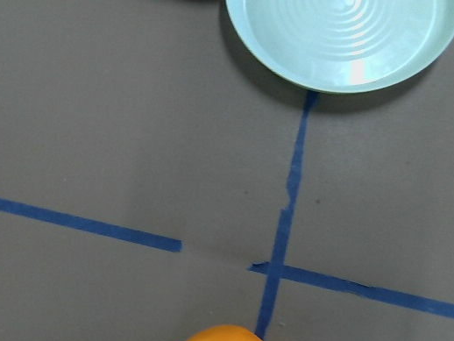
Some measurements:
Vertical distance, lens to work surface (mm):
304
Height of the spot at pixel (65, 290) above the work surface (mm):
0
